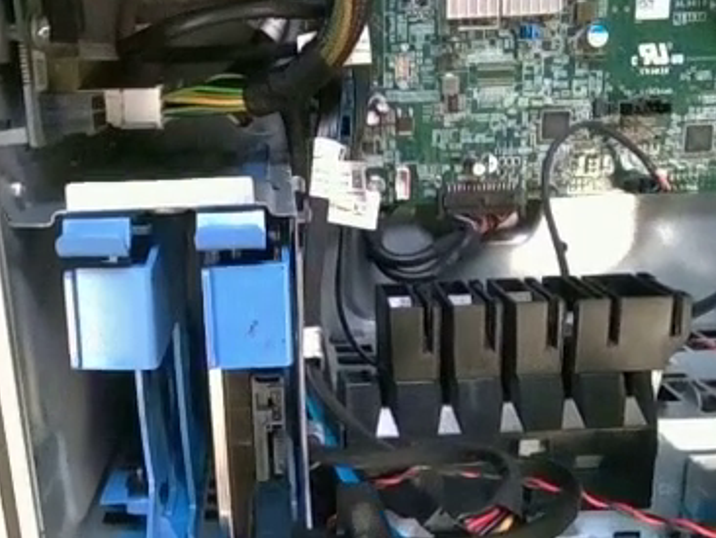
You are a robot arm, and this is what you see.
Tell me the distance between the camera and the disk at pixel (251, 351). (Unit: inches) Leave out the unit.
7.4
More than 30 inches between the camera and pixel (585, 20)? (yes/no)
no
Camera distance of pixel (429, 317) (inches)? Leave out the unit.
10.3
Depth to pixel (673, 69), please. (Unit: inches) Leave out the unit.
12.7
Straight-line distance, the disk at pixel (251, 351) to pixel (673, 69) (inches)? Leave out the unit.
8.9
What's the distance from my viewpoint to pixel (707, 235) (inches)? Leave out the unit.
13.9
Tell me the distance between the camera and pixel (439, 34). (Unit: inches) Leave out the unit.
12.2
What distance is pixel (400, 151) from the camera at (inches)? Leave out the unit.
12.6
